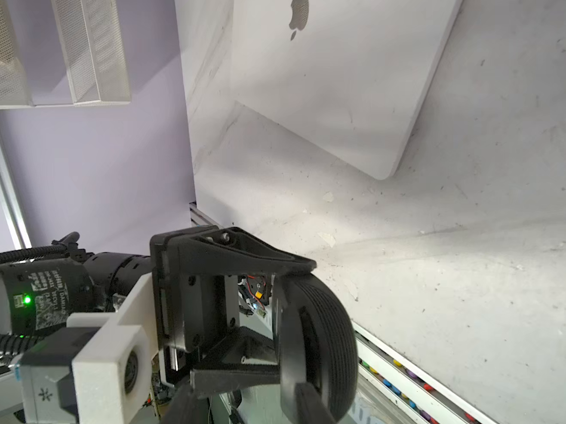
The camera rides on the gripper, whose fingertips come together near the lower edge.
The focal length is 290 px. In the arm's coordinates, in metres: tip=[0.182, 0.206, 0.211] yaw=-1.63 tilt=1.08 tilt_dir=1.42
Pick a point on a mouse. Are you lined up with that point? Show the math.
Mouse: at (319, 337)
Where the gripper would land if lowered straight down: (526, 262)
Gap right in the image ≈ -0.014 m
Gap up in the image ≈ -0.004 m
Image right, in the arm's axes = (cos(yaw), sin(yaw)) = (cos(-1.63), sin(-1.63)) = (-0.059, -0.998)
Image up, in the arm's axes = (-sin(yaw), cos(yaw)) = (0.998, -0.059)
Move = gap right * image right + gap up * image up = -0.014 * (-0.059, -0.998) + (-0.004) * (0.998, -0.059) = (-0.003, 0.014) m
Target = tip + move = (0.182, 0.206) + (-0.003, 0.014) = (0.179, 0.220) m
Distance to move = sqrt((-0.003)^2 + 0.014^2) = 0.014 m
Lined up (within 0.02 m)? 0.014 < 0.02, so yes
